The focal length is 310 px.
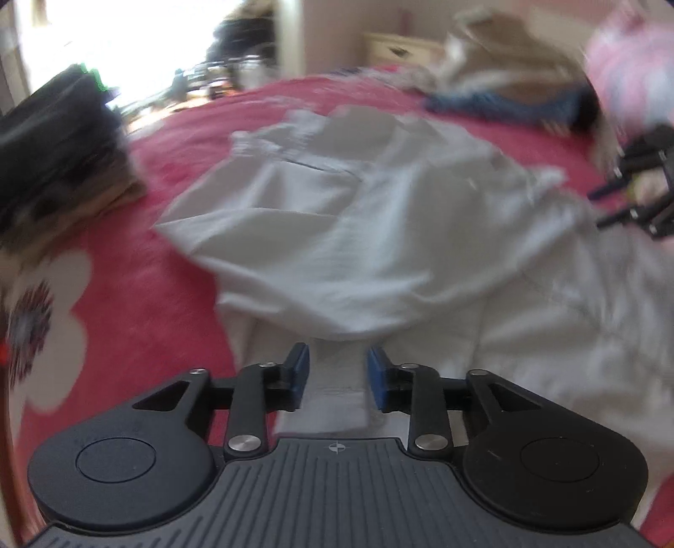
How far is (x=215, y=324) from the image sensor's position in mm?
216

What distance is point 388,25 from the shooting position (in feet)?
4.521

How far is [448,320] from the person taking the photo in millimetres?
219

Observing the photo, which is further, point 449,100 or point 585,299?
point 449,100

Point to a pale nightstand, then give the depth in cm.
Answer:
(400,48), 125.8 cm

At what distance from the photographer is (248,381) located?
8.8 cm

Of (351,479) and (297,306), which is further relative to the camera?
(297,306)

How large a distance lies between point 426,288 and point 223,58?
208.4cm

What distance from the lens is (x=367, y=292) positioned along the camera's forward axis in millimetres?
234

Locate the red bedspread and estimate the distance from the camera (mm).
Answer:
(139, 304), 226 mm

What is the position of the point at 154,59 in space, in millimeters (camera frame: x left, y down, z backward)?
(1528, -1787, -1794)

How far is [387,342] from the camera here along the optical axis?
0.205m

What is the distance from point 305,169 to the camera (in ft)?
1.167

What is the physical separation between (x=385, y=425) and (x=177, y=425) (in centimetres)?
13.2

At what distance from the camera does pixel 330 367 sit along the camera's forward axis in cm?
19.1

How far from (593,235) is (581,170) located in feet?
0.860

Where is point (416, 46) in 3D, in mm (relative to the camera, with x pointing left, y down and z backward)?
(-366, -1102, -1188)

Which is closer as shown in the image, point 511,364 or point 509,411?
point 509,411

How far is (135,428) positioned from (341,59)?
1.898 meters
